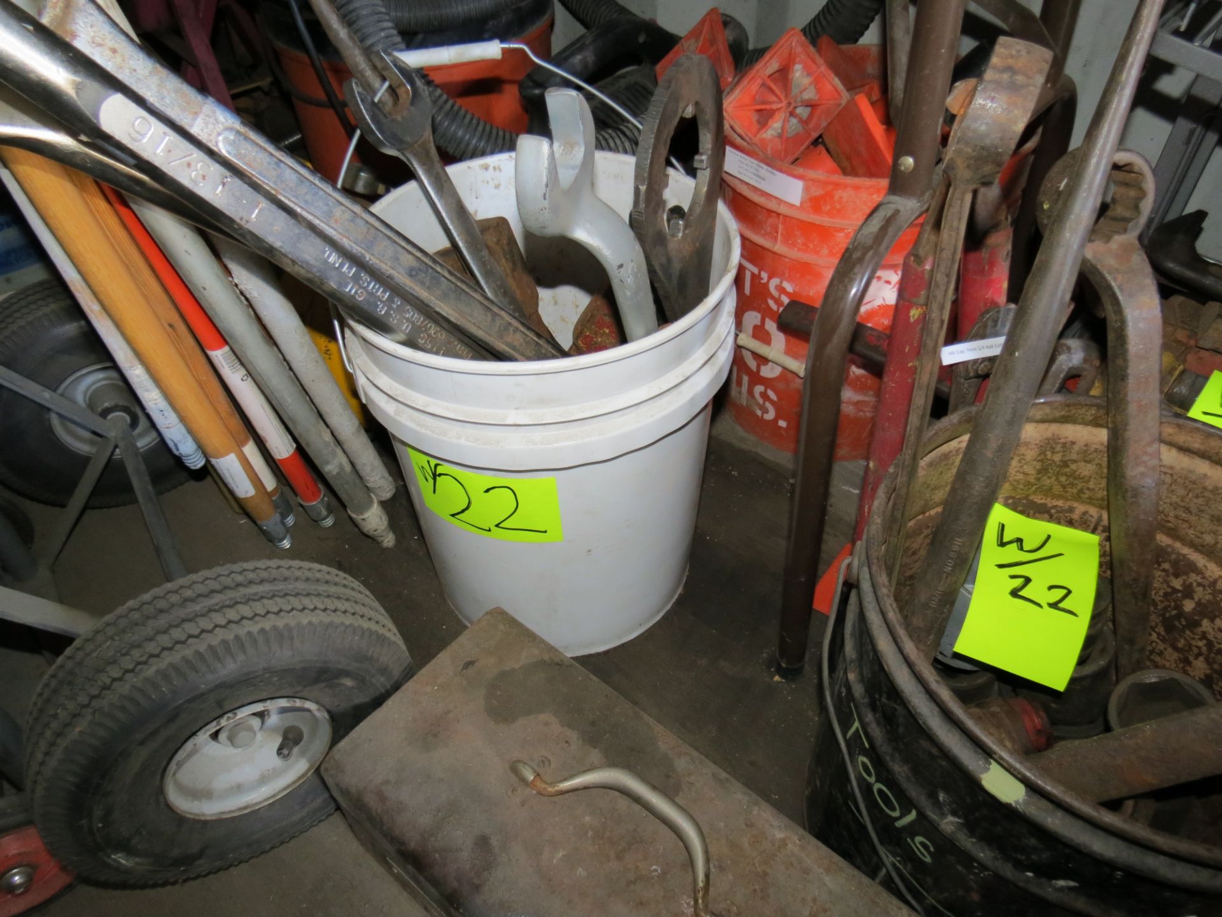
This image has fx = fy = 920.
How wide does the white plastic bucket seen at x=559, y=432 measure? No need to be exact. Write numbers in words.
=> Two hundred fifty-two millimetres
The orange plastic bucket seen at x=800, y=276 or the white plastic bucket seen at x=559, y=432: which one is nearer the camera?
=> The white plastic bucket
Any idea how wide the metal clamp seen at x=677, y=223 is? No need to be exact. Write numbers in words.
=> Sixty-six millimetres
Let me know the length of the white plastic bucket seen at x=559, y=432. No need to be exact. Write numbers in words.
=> Four hundred two millimetres
